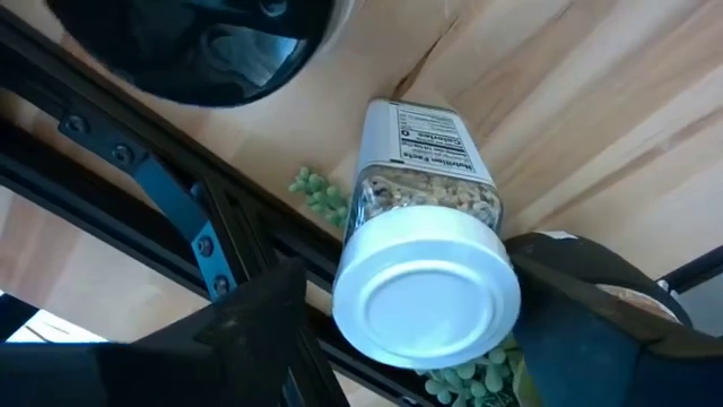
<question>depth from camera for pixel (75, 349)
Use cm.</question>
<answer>3.5</answer>
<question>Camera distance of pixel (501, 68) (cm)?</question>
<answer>15.8</answer>
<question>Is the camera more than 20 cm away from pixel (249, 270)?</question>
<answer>No.</answer>
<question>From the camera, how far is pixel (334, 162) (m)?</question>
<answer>0.189</answer>
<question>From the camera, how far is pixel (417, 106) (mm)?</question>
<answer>163</answer>
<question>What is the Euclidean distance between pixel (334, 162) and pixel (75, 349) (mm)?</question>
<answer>159</answer>
